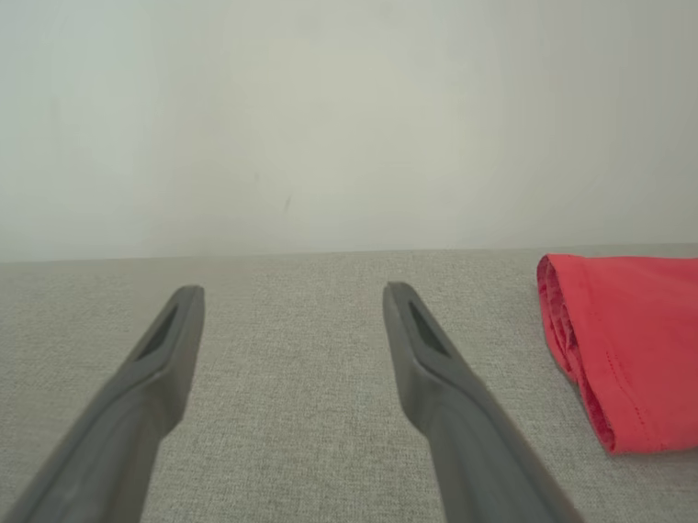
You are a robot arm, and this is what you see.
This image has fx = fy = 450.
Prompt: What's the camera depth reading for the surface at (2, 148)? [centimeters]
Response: 52.8 cm

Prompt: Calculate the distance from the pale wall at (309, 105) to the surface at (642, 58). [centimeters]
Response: 32.4 cm

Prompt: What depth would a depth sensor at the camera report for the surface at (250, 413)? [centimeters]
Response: 22.0 cm

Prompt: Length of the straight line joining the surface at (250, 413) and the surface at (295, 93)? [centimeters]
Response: 37.0 cm

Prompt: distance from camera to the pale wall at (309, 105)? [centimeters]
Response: 49.0 cm

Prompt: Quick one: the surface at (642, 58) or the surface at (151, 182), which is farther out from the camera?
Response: the surface at (151, 182)

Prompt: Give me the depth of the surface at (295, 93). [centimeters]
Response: 48.6 cm

